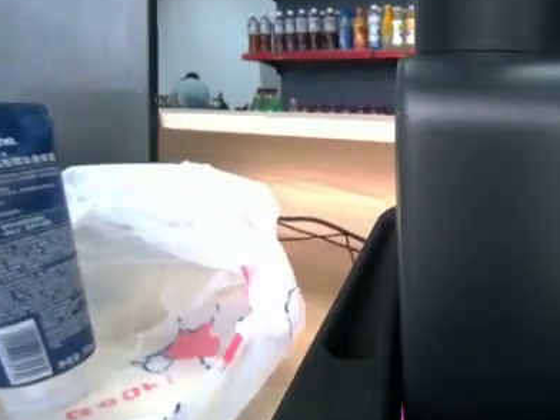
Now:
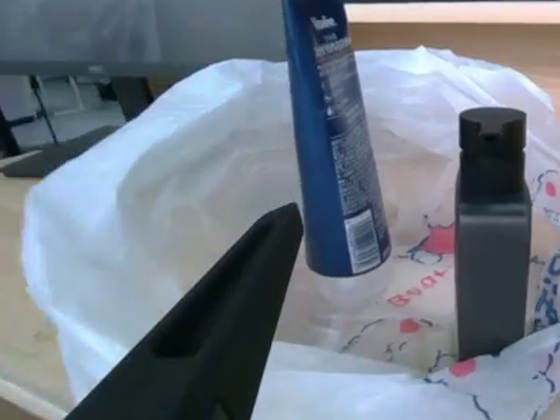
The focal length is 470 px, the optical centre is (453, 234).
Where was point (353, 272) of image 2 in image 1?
[12, 383]
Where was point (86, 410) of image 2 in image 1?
on the gripper
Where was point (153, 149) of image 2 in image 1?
out of view
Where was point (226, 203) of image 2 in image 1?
out of view
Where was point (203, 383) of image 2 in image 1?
on the gripper
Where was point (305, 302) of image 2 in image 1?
out of view
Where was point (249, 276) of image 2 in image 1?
on the gripper
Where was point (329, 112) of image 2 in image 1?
out of view
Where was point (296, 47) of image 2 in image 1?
out of view
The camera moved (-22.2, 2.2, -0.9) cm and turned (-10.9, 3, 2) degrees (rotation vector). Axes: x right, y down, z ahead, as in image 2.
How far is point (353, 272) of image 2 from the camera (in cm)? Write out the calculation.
In image 1: (12, 383)
Lens distortion: small
Corrected for the turn = (12, 383) rotated by (10.9, -3, -2) degrees = (-11, 310)
Parallax in x = -11 − 353 = -364 px
Pixels from centre = -11 − 453 = -464 px
Depth = (focal length × move right − pixels from centre × move ahead) ÷ parallax = (470 × (-22.2) − (-464) × (-0.9)) ÷ (-364) = (-10434 − 417.6) ÷ (-364) = -10851.6 ÷ (-364) = 29.8 cm
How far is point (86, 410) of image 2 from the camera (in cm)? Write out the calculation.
In image 1: it moves with the camera, so can't triangulate
Depth ≈ 6.4 cm
